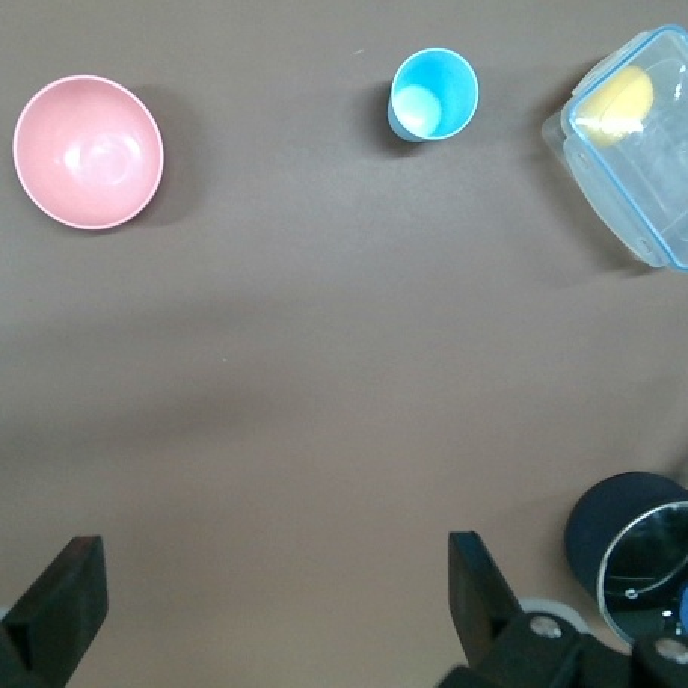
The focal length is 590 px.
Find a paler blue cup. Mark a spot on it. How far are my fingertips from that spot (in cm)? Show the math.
Where the fingertips would meet: pixel (278, 540), depth ≈ 16.4 cm
Paler blue cup: pixel (432, 103), depth ≈ 57.2 cm
Ahead = object depth - fingertip depth = 57.2 - 16.4 = 40.8 cm
Right of the fingertips ≈ 12.4 cm
Down from the fingertips ≈ -28.1 cm
Straight-line distance = sqrt(ahead^2 + right^2 + down^2) = sqrt(40.8^2 + 12.4^2 + (-28.1)^2) = 51.1 cm
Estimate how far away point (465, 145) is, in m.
0.59
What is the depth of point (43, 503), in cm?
62.6
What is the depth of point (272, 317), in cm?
60.5
